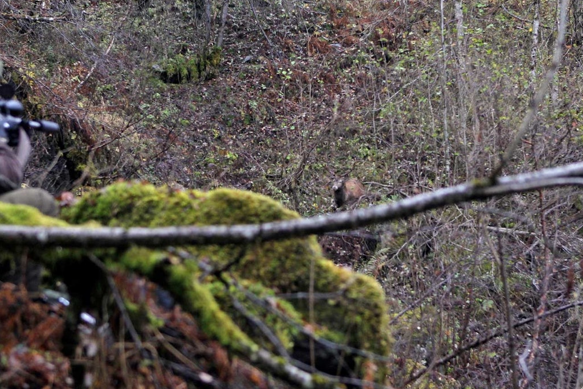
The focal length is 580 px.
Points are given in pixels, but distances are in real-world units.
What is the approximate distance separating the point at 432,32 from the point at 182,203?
8803mm

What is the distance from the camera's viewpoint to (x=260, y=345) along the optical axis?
268cm

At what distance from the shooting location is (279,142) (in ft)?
43.1

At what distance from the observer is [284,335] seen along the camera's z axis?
271cm

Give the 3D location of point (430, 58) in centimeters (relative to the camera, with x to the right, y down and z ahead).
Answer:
(242, -235, 994)

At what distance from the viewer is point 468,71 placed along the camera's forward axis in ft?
29.5

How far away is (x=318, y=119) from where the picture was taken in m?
13.2

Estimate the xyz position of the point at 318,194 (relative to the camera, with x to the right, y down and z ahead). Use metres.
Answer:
(0.53, -0.01, 11.17)

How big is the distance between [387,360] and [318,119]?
36.9 ft

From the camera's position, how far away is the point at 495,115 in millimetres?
8416

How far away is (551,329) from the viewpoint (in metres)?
6.84

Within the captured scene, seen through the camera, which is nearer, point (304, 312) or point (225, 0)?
point (304, 312)

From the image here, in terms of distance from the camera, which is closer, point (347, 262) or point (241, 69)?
point (347, 262)

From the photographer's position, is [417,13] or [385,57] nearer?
[417,13]

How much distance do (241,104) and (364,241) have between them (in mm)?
6404

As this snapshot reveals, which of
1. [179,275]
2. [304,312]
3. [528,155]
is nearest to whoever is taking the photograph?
[179,275]

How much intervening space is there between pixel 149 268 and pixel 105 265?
0.55ft

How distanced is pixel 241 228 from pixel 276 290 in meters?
0.91

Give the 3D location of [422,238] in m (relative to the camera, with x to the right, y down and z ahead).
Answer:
(1.76, 0.59, 7.70)

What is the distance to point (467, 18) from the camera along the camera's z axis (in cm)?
1089

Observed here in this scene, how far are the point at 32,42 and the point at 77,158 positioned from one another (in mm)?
3327

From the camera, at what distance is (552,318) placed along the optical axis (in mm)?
6757

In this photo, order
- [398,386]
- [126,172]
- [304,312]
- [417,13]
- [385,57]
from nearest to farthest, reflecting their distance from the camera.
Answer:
1. [304,312]
2. [398,386]
3. [126,172]
4. [417,13]
5. [385,57]
